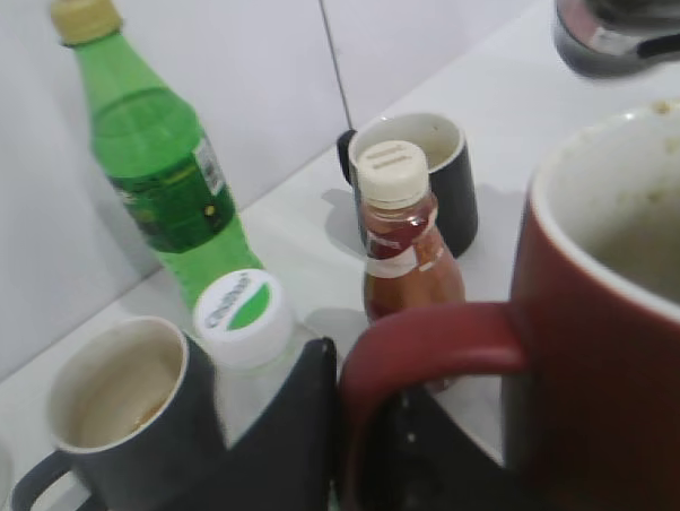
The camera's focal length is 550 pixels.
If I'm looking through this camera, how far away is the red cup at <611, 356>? The depth is 2.6 inches.
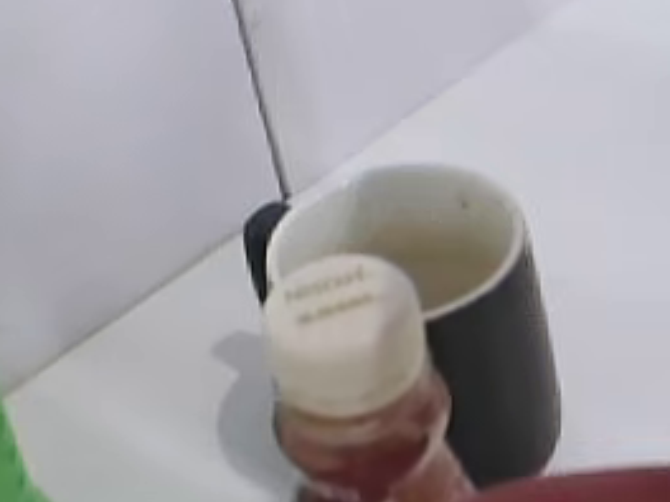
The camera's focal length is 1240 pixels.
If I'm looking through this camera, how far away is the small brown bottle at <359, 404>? The depth is 9.4 inches.
